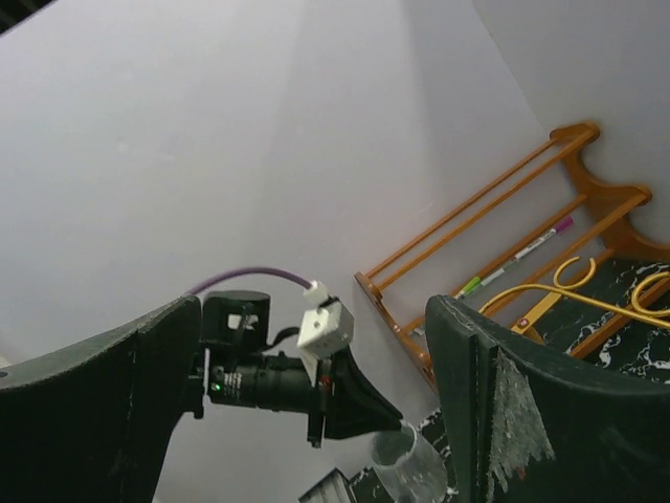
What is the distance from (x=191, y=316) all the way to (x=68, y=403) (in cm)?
6.6

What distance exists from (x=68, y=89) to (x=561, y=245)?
2.935 ft

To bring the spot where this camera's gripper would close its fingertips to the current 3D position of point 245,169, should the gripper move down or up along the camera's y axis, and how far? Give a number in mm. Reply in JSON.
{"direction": "up", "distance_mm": 165}

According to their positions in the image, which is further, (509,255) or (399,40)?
(509,255)

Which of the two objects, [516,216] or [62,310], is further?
[516,216]

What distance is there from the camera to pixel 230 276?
0.722 metres

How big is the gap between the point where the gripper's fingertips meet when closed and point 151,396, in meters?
0.062

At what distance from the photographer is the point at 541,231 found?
31.75 inches

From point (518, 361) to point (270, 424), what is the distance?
77.6 cm

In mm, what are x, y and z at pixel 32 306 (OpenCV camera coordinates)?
(-498, 84, 670)

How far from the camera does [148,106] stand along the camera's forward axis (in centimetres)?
66.6

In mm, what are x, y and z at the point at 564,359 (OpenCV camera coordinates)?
(48, 22, 86)

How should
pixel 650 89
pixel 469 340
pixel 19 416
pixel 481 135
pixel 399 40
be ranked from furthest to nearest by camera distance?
pixel 481 135
pixel 399 40
pixel 650 89
pixel 469 340
pixel 19 416

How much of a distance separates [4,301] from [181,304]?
724 millimetres

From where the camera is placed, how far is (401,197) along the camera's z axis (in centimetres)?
77.0

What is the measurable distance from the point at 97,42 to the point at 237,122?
0.789 ft

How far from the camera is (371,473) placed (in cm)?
76.1

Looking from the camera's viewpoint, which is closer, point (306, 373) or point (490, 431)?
point (490, 431)

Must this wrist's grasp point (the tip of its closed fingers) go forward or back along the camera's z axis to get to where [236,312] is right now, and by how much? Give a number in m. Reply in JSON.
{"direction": "forward", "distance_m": 0.259}

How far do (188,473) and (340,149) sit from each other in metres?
0.656

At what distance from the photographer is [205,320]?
406 millimetres

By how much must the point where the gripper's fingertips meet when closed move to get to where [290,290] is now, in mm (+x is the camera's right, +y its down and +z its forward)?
(-75, 48, 604)

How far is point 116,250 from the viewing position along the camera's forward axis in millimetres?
685

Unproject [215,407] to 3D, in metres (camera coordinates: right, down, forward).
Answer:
(-0.221, 0.277, 0.750)

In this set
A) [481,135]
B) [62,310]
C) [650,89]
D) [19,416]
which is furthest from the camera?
[481,135]

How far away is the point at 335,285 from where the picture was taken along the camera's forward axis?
2.515ft

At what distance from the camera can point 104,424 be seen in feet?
0.271
